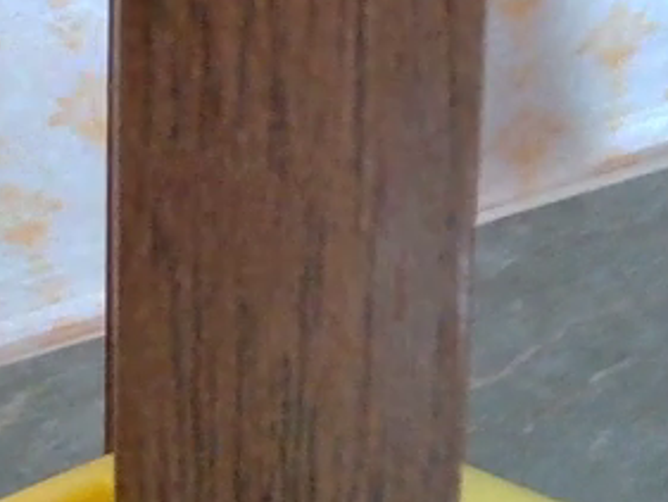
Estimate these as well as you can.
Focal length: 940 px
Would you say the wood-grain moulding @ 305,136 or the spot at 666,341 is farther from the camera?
spot at 666,341
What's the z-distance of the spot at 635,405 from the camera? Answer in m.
0.560
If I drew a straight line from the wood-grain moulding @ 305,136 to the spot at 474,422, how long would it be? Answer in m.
0.533
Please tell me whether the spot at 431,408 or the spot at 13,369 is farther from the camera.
spot at 13,369
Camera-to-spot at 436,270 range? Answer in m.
0.052
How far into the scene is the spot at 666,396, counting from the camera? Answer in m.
0.562
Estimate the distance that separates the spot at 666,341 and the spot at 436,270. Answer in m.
0.573
